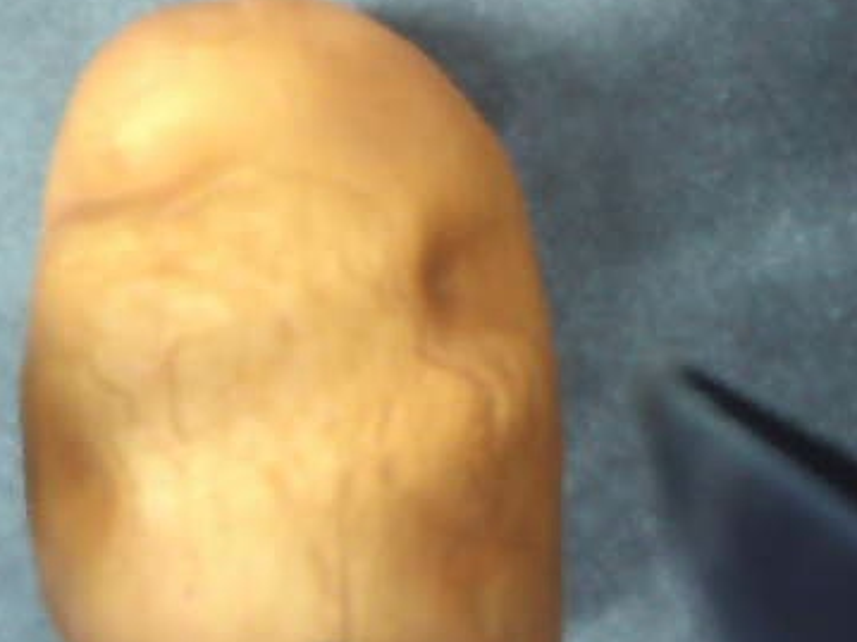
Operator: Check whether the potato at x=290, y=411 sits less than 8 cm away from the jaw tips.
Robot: Yes.
